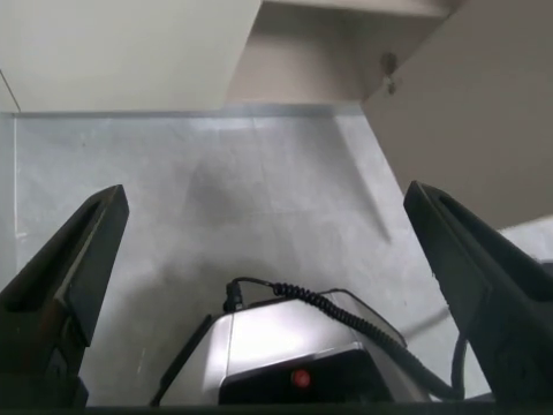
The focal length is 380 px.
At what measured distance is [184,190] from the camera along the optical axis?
34.00 inches

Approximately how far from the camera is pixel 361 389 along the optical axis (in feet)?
2.004

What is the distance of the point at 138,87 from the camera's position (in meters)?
0.680

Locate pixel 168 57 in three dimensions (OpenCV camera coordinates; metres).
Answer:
(-0.186, -0.257, 0.625)

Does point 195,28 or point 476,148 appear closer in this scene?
point 195,28

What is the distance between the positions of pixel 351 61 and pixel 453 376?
2.760 feet

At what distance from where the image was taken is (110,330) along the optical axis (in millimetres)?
713

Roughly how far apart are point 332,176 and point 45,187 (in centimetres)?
69.7

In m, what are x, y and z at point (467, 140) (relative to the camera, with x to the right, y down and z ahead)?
(0.366, -0.130, 0.759)

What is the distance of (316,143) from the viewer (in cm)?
104.0

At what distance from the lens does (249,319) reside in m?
0.573

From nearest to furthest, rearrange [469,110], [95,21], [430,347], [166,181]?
[95,21], [469,110], [166,181], [430,347]

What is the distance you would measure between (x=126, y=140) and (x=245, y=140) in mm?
296

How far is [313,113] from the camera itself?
3.475 feet

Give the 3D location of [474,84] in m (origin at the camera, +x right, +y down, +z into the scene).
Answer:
(0.361, -0.226, 0.723)

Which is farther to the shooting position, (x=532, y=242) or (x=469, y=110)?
(x=532, y=242)

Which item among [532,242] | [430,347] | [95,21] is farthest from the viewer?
[532,242]

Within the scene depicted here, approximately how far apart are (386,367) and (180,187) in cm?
56.2

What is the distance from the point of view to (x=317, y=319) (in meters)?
0.610

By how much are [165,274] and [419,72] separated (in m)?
0.694

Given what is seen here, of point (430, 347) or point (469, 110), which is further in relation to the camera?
point (430, 347)

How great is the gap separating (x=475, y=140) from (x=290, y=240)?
0.441 m

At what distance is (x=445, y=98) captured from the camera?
0.781 meters
